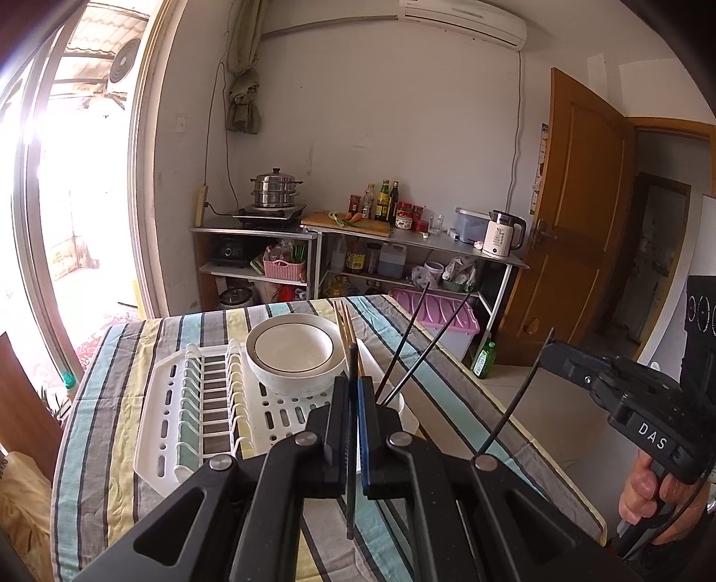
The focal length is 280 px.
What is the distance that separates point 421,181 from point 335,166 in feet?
1.789

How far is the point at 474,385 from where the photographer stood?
0.473 m

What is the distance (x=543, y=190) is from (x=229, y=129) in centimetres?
190.2

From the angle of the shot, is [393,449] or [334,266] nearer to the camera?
[393,449]

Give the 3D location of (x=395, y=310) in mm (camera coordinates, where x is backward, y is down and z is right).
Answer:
(-691, -9, 104)

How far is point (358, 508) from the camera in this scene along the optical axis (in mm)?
263

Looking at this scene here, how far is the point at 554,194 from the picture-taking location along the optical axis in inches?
43.78

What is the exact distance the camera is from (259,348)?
389mm

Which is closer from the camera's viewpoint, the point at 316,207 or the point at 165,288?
the point at 165,288

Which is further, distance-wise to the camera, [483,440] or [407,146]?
[407,146]

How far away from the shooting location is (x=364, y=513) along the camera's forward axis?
258mm

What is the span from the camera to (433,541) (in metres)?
0.042

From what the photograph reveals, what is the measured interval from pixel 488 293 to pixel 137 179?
2.039 metres

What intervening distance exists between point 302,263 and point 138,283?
0.933m

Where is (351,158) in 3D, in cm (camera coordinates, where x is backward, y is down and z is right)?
(-152.0, -96.2, -2.2)

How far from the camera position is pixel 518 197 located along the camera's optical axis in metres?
1.490

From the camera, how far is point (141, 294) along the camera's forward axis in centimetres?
116.7
